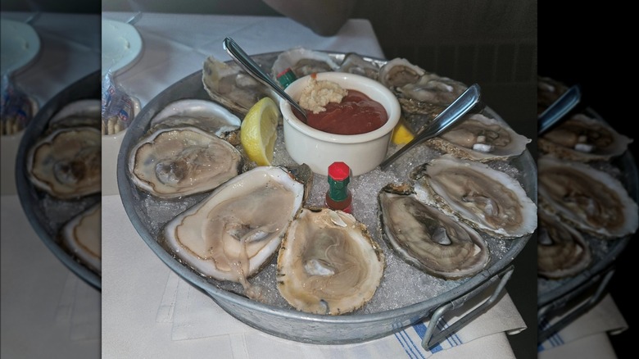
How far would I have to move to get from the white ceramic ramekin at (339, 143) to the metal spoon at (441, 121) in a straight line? 7.4 cm
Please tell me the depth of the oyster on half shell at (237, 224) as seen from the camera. 54.0 cm
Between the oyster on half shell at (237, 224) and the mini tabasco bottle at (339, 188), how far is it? 7.3 cm
